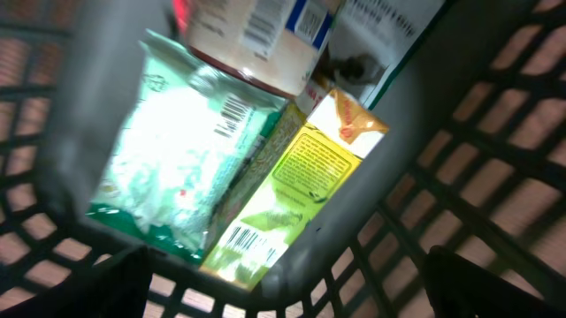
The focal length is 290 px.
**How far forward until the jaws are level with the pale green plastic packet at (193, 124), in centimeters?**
9.0 cm along the approach axis.

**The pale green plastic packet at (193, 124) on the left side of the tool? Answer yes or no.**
Yes.

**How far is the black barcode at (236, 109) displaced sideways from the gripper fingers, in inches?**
For the black barcode at (236, 109): 1.1 in left.

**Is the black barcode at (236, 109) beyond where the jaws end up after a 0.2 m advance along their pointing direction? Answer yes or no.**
No.

